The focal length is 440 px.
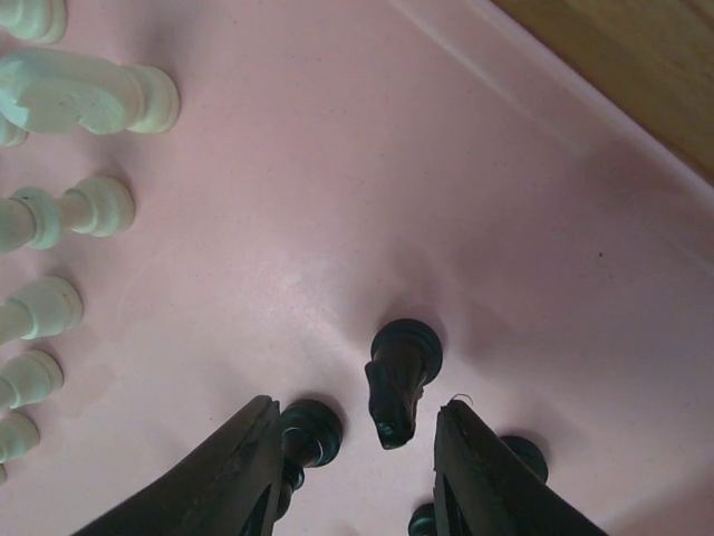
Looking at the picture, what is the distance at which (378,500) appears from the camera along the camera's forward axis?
5.08 inches

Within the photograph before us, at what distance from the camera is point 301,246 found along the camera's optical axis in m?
0.11

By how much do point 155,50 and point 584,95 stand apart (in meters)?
0.10

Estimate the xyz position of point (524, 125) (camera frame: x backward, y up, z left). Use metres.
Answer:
(-0.089, 0.029, -0.034)

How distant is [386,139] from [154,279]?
8.0 cm

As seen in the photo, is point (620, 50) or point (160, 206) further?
point (160, 206)

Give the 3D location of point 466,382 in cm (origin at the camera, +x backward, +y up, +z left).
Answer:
(-11.0, -2.9, -2.8)

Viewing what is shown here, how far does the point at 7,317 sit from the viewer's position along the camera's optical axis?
12.3 cm

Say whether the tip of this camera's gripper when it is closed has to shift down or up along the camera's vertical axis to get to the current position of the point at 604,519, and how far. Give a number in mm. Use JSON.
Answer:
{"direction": "down", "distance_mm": 30}

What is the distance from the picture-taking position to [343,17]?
0.09 meters

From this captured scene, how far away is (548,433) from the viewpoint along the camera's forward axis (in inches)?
4.24

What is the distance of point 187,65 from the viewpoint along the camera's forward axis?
4.21 inches

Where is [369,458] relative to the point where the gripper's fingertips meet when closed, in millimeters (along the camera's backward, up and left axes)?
(-30, -21, -2)

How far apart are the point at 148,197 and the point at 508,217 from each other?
9.5cm

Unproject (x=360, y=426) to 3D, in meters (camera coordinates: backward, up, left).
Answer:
(-0.123, -0.045, -0.001)

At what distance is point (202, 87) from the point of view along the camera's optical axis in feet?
0.35

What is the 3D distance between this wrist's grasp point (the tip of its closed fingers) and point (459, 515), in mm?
26

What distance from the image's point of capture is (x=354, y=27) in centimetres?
9.4

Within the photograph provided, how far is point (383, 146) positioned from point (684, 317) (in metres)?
0.07

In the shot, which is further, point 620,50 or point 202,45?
point 202,45

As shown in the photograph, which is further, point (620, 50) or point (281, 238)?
point (281, 238)

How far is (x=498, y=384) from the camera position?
10.8 cm

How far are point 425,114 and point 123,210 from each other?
86 mm

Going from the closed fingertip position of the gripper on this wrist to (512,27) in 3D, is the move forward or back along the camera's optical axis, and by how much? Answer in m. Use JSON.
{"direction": "back", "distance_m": 0.018}

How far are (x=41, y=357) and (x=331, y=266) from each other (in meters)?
0.11
